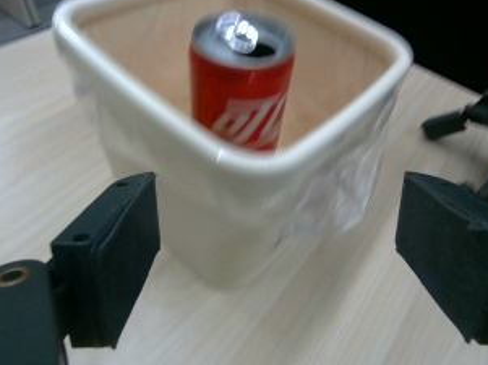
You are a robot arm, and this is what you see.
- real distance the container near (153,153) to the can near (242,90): 5 centimeters
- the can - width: 5 centimeters
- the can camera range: 18 centimeters
